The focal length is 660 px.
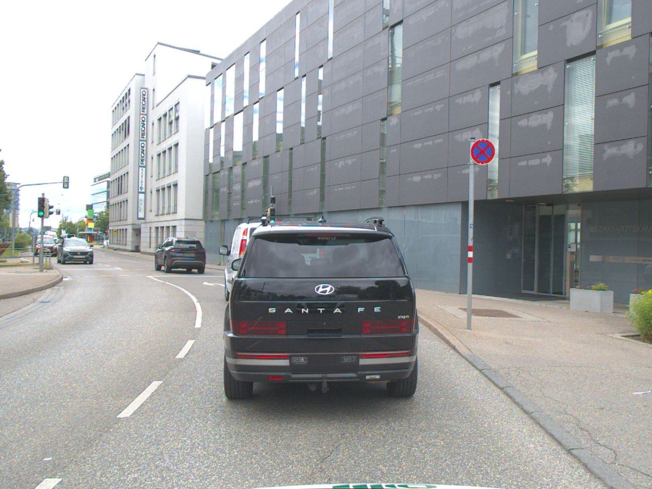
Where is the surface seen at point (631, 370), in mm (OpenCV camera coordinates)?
(3707, 1455, 7874)

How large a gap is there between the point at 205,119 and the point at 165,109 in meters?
9.99

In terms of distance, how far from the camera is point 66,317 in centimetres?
1400

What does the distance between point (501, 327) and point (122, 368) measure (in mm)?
6339

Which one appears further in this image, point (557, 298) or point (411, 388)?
point (557, 298)

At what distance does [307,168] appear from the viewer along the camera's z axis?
31.5 m

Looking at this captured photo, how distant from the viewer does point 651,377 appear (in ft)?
24.0

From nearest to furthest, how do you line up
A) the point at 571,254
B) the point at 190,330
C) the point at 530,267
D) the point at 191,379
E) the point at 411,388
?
the point at 411,388 < the point at 191,379 < the point at 190,330 < the point at 571,254 < the point at 530,267

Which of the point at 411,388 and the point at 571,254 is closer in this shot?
the point at 411,388

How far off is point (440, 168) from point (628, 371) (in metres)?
14.2

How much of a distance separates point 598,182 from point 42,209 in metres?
24.3

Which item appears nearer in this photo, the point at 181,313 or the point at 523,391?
the point at 523,391

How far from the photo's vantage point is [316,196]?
3026cm

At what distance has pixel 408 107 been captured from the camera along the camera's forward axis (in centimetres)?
2322

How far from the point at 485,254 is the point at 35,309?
13.0 metres

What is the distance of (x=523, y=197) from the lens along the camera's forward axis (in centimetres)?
1808

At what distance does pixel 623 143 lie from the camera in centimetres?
1470

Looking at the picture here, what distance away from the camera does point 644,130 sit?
46.5ft

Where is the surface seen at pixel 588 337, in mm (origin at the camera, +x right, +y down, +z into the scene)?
(4184, 1419, 10366)

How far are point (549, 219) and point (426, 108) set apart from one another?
5.39 meters

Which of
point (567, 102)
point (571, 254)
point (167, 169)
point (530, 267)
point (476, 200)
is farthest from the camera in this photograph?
point (167, 169)

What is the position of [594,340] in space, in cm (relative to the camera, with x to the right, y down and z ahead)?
(419, 143, 1014)

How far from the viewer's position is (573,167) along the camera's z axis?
1625cm
